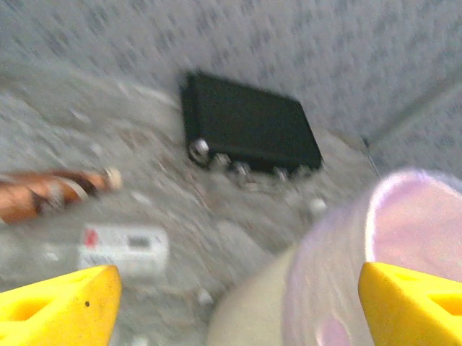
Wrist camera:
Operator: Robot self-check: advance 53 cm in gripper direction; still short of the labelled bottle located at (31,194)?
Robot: No
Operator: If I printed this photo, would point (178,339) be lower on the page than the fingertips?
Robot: Yes
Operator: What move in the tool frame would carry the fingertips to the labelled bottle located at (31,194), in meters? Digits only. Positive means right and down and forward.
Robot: -0.241, 0.092, 0.213
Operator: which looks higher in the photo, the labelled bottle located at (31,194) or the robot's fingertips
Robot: The labelled bottle located at (31,194)
